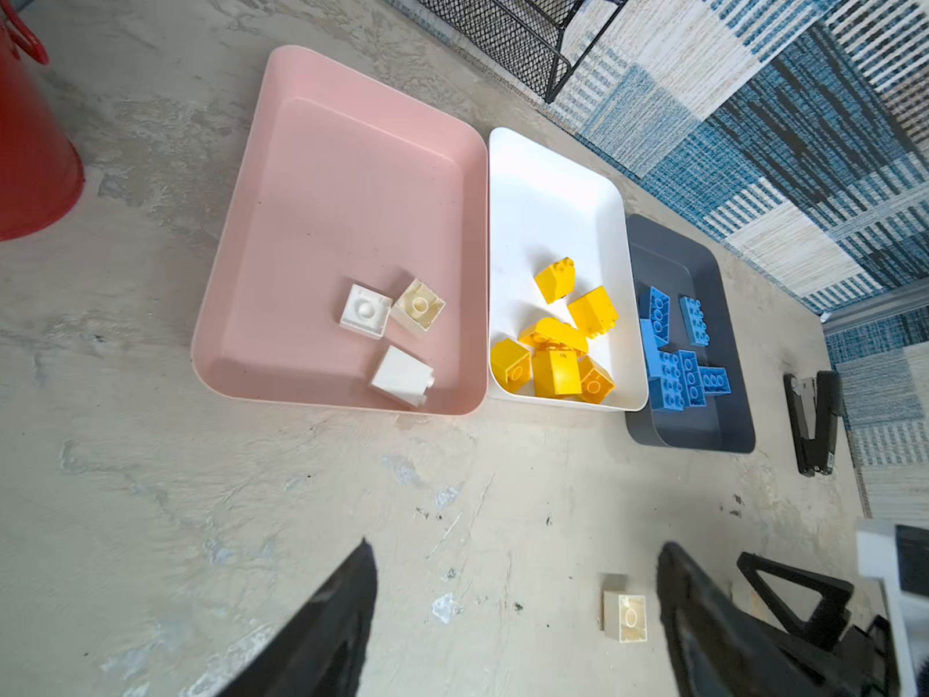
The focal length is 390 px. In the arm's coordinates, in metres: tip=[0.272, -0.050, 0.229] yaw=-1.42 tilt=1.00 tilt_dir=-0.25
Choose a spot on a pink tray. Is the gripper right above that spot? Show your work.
Pink tray: at (362, 182)
Where the gripper would land: (345, 538)
Offset right in the picture ≈ -0.031 m, ignoring height (the point only appears right of the landing spot because of the viewpoint)
Offset up in the picture ≈ 0.269 m
Picture right, in the arm's axes = (cos(yaw), sin(yaw)) = (cos(-1.42), sin(-1.42)) = (0.150, -0.989)
Picture up, in the arm's axes = (-sin(yaw), cos(yaw)) = (0.989, 0.150)
Move = offset right * picture right + offset up * picture up = -0.031 * (0.150, -0.989) + 0.269 * (0.989, 0.150) = (0.261, 0.071) m
Goal = tip + move = (0.272, -0.050) + (0.261, 0.071) = (0.533, 0.021) m
Length of the move = sqrt(0.261^2 + 0.071^2) = 0.270 m
Lined up (within 0.02 m)? 0.270 >= 0.02, so no
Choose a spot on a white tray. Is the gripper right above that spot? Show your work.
White tray: at (555, 207)
Where the gripper would land: (345, 538)
Offset right in the picture ≈ 0.185 m
Offset up in the picture ≈ 0.337 m
Picture right, in the arm's axes = (cos(yaw), sin(yaw)) = (cos(-1.42), sin(-1.42)) = (0.150, -0.989)
Picture up, in the arm's axes = (-sin(yaw), cos(yaw)) = (0.989, 0.150)
Move = offset right * picture right + offset up * picture up = 0.185 * (0.150, -0.989) + 0.337 * (0.989, 0.150) = (0.361, -0.132) m
Goal = tip + move = (0.272, -0.050) + (0.361, -0.132) = (0.633, -0.182) m
Length of the move = sqrt(0.361^2 + (-0.132)^2) = 0.384 m
Lined up (within 0.02 m)? 0.384 >= 0.02, so no
